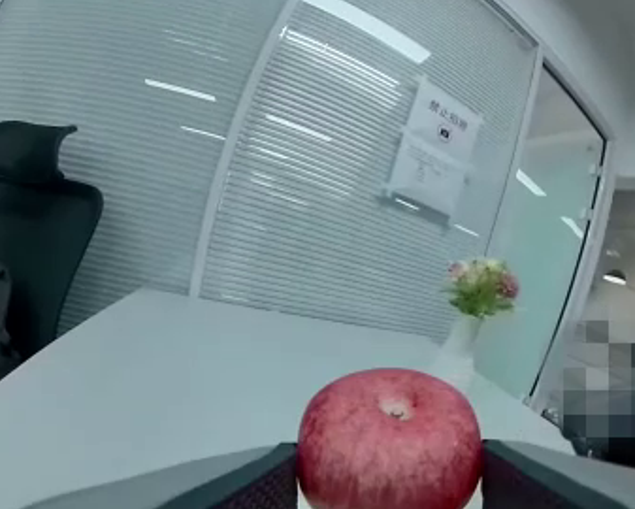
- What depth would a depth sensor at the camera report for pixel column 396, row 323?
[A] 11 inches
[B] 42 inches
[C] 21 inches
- B
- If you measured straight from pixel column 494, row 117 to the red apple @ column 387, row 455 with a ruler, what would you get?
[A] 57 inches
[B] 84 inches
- A
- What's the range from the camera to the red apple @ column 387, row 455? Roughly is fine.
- 3 inches.
